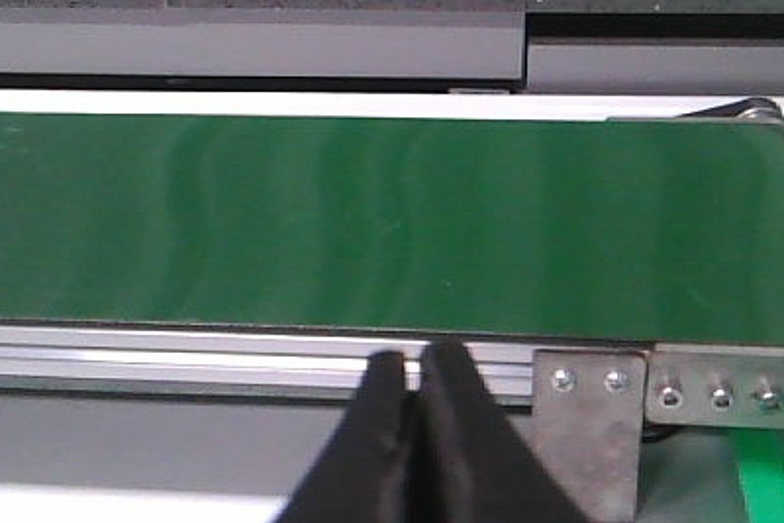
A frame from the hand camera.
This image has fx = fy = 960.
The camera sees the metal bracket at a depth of 28.2cm.
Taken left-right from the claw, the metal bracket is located 4.9cm to the right.
